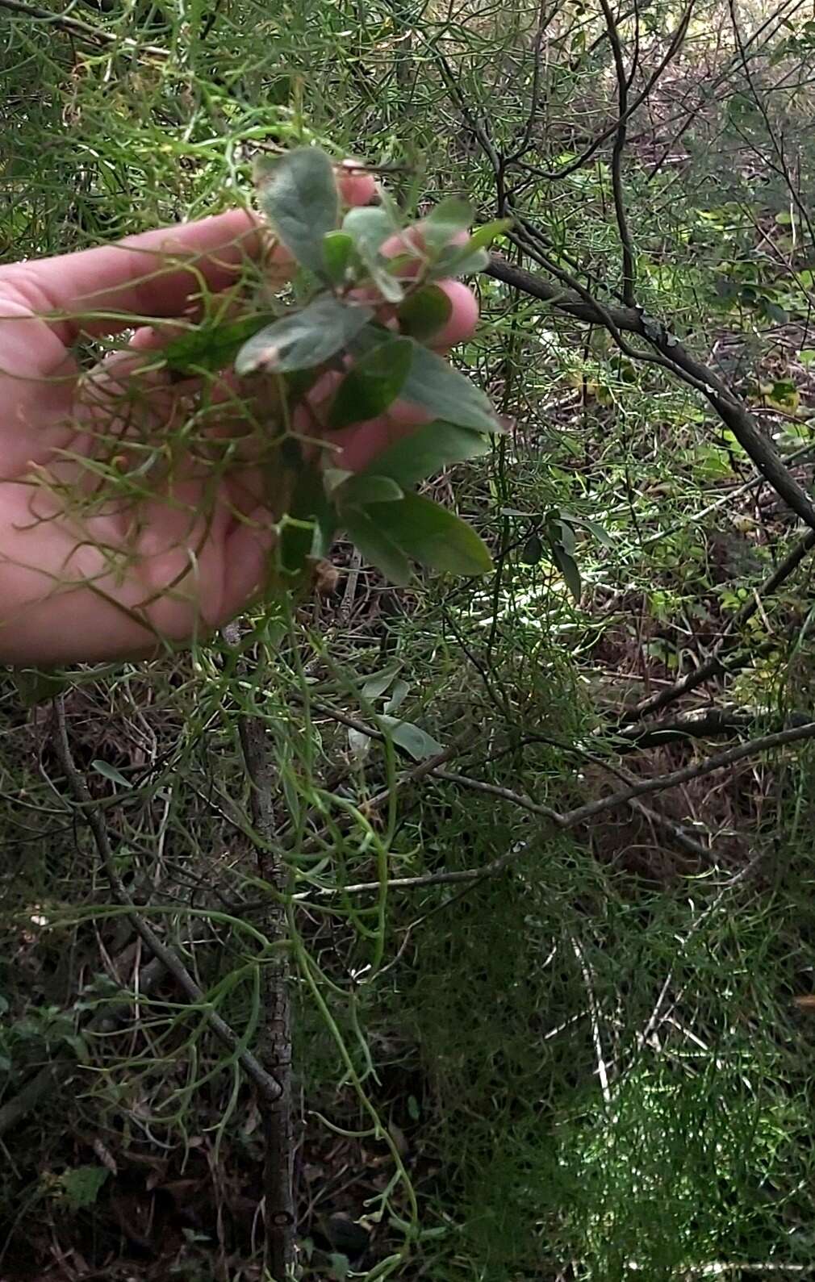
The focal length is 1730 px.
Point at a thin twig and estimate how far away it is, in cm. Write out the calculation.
Position in the image: (270, 994)
Edge pixels: (235, 624), (281, 1281)
Size in the image = √((281 − 235)² + (1281 − 624)²) = 659 px
Physical size ≈ 27.9 cm
Distance = focal length × physical size ÷ size in the image = 1730 × 27.9 ÷ 659 = 73.2 cm
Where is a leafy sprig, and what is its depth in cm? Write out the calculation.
Position in the image: (365, 371)
Edge pixels: (323, 152), (396, 582)
Size in the image = √((396 − 323)² + (582 − 152)²) = 436 px
Physical size ≈ 10.4 cm
Distance = focal length × physical size ÷ size in the image = 1730 × 10.4 ÷ 436 = 41.3 cm
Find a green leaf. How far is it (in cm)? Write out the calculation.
Position in the image: (304, 336)
Edge pixels: (235, 367), (370, 308)
Size in the image = √((370 − 235)² + (367 − 308)²) = 147 px
Physical size ≈ 3.4 cm
Distance = focal length × physical size ÷ size in the image = 1730 × 3.4 ÷ 147 = 40.0 cm
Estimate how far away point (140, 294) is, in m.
0.50
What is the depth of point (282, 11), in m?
0.61
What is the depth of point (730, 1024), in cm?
90.3
